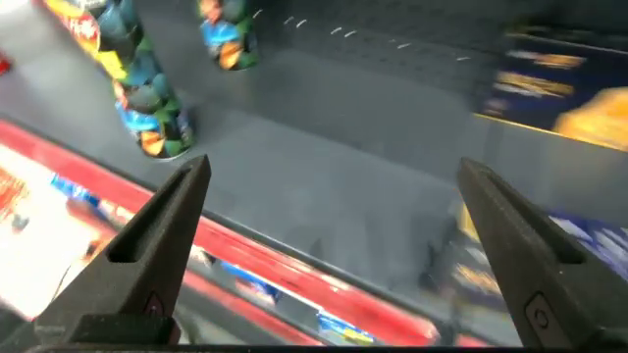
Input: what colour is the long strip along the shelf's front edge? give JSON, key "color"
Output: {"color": "red"}
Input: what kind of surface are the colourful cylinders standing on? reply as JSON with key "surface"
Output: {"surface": "dark grey shelf"}
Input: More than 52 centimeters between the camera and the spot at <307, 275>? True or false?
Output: false
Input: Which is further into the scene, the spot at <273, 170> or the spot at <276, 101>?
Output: the spot at <276, 101>
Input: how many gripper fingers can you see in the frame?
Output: Two gripper fingers are visible, one on each side.
